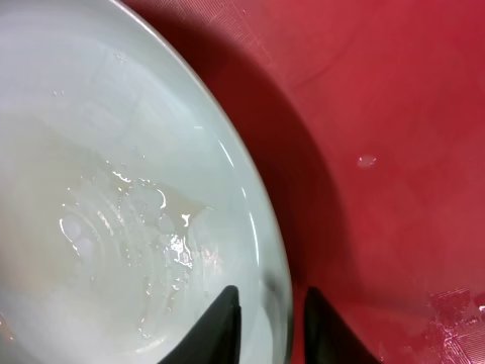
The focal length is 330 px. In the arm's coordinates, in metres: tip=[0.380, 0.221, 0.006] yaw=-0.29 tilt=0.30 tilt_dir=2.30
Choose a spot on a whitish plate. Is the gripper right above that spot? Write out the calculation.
Whitish plate: at (114, 218)
Going straight down, the gripper lands at: (274, 294)
Error right in the image ≈ -0.054 m
Error up in the image ≈ 0.017 m
Image right, in the arm's axes = (cos(yaw), sin(yaw)) = (cos(-0.29), sin(-0.29)) = (0.958, -0.286)
Image up, in the arm's axes = (-sin(yaw), cos(yaw)) = (0.286, 0.958)
Move = error right · image right + error up · image up = -0.054 · (0.958, -0.286) + 0.017 · (0.286, 0.958) = (-0.047, 0.032) m
Goal = tip + move = (0.380, 0.221) + (-0.047, 0.032) = (0.333, 0.253) m
Length of the move = √((-0.047)² + 0.032²) = 0.057 m
Lined up (within 0.02 m)? 0.057 ≥ 0.02, so no
